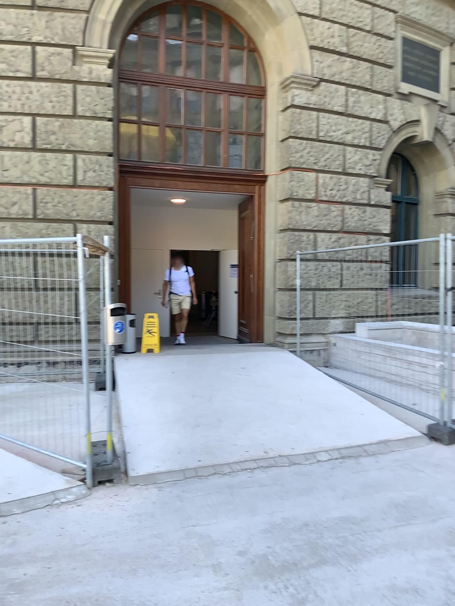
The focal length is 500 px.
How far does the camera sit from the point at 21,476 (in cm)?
400

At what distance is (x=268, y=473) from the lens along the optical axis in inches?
165

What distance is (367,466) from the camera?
14.1 ft

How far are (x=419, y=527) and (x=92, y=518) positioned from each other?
7.08ft

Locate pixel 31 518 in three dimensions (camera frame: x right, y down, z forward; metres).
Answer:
(-1.33, 1.51, 3.43)

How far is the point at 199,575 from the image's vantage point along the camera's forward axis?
2.78 meters

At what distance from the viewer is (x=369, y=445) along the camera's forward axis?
471 centimetres

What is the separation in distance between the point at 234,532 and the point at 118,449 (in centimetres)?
167

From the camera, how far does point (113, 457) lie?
412 centimetres

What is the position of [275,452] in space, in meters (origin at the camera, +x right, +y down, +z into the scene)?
(0.43, 1.39, 4.50)

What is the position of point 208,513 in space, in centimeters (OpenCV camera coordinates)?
(-12, 150, 347)

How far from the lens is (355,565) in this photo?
283cm

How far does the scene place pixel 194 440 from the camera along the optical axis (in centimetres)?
473

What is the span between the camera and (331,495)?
374 centimetres
